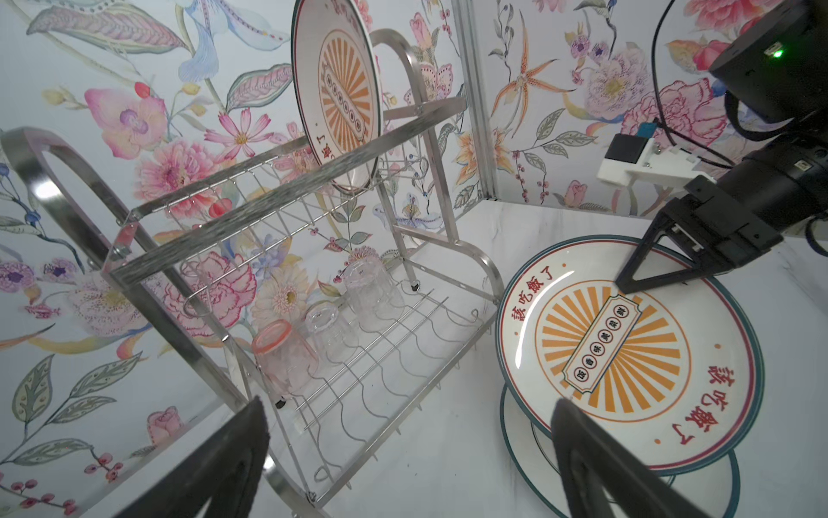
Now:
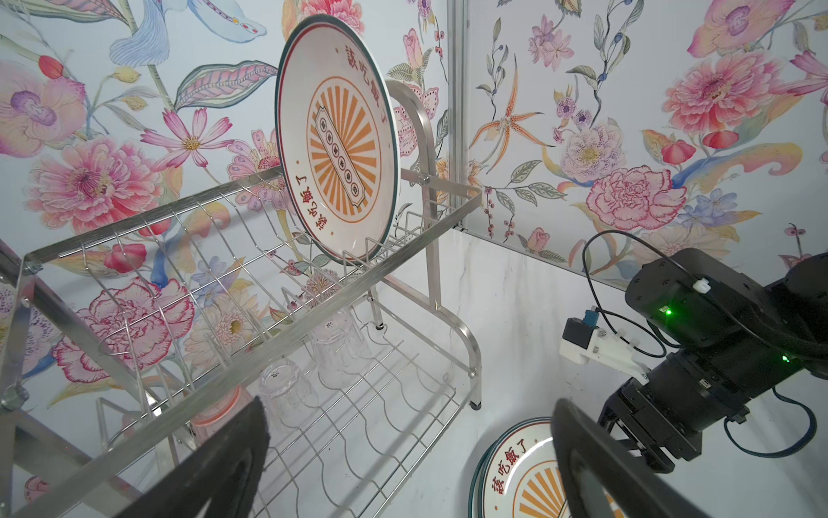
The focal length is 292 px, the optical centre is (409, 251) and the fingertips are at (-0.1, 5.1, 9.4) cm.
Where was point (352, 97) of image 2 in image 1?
[344, 42]
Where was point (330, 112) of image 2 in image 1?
[332, 66]
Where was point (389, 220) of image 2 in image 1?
[380, 128]
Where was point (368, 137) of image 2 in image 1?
[363, 75]
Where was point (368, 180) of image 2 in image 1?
[364, 110]
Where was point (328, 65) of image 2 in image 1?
[325, 22]
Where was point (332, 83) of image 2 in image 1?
[329, 38]
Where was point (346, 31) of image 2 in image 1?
out of view
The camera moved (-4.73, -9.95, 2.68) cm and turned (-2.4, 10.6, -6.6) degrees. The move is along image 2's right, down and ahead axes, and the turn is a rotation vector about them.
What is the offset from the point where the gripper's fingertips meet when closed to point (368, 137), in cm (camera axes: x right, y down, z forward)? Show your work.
Same point in image 1: (363, 75)
Lens distortion: small
With the camera's turn undone = (363, 75) rotated by (2.4, -10.6, 6.6) degrees = (327, 42)
Parallax in y = 42 - 137 = -95 px
Pixels from centre = 42 - 251 = -209 px
Depth = (focal length × move down - pixels from centre × move ahead) / parallax = (292 × (-9.95) - (-209) × 2.68) / (-95) = (-2905.4 - (-560.12)) / (-95) = -2345.28 / (-95) = 24.7 cm
Right of the camera ≈ -3.5 cm
Down from the camera ≈ -9.0 cm
From the fingertips = (right, down, depth) - fingertips = (-3.5, -9.0, 24.7) - (-0.1, 5.1, 9.4) = (-3.4, -14.1, 15.3) cm
Between the fingers? no
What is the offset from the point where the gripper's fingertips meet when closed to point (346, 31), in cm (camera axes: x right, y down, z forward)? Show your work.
Same point in image 1: out of view, so can't triangulate
Depth ≈ 20.7 cm
Right of the camera ≈ -4.5 cm
Down from the camera ≈ -14.7 cm
From the fingertips = (right, down, depth) - fingertips = (-4.5, -14.7, 20.7) - (-0.1, 5.1, 9.4) = (-4.4, -19.8, 11.3) cm
Between the fingers? no
